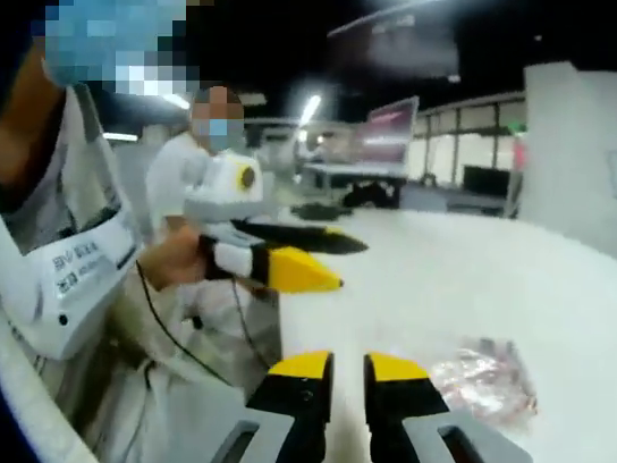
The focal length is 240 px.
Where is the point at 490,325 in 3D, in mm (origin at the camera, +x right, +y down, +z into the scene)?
(186, 97, 183)

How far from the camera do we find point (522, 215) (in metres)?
1.981

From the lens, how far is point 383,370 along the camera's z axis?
83 millimetres

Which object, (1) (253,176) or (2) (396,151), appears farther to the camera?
(2) (396,151)

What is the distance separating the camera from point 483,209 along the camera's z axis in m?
2.169

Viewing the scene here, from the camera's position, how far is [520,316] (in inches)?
7.31

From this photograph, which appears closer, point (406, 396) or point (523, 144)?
point (406, 396)

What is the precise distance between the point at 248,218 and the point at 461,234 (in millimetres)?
531

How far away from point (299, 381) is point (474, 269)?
363mm

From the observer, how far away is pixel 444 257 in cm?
37.3

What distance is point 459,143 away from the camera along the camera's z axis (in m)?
3.408

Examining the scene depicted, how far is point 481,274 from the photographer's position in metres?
0.303

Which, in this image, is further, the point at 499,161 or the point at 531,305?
the point at 499,161

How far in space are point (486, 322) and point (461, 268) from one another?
0.153m

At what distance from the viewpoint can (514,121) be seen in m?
2.207

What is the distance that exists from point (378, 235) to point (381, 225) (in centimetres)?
9.6

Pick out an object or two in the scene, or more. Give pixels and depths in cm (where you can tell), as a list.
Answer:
- seated person [169, 181]
- bag [486, 376]: 12.0 cm

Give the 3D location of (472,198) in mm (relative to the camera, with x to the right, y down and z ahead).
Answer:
(1725, -381, 2112)
